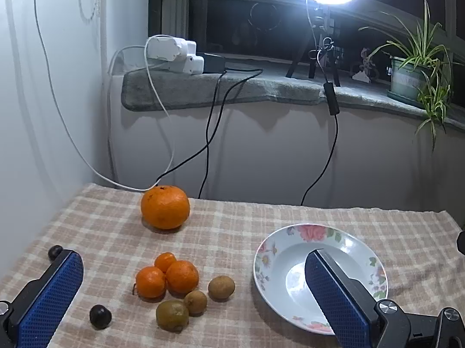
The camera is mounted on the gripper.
To pick up the large orange near (165, 206), how wide is it across, in metres?
0.072
Distance from the large orange near (165, 206) to the white floral plate near (279, 258), in metres?
0.172
Please tell me whether the large orange near (165, 206) or the white floral plate is farther from the camera.
large orange
